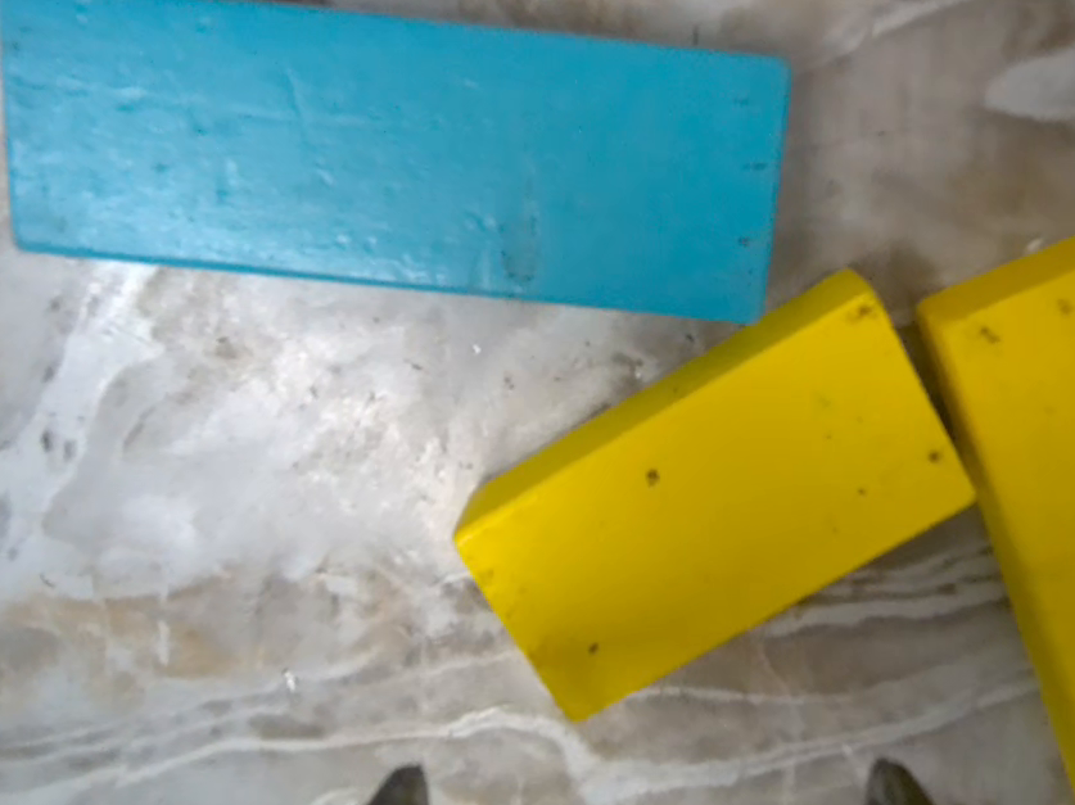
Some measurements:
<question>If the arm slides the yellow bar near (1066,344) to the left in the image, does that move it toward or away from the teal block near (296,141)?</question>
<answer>Toward</answer>
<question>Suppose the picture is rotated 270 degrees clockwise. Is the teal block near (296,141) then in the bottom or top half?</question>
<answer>Bottom</answer>
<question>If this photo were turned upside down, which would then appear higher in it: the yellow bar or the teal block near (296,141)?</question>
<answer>The yellow bar</answer>
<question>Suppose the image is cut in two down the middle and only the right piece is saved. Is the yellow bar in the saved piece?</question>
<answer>Yes</answer>
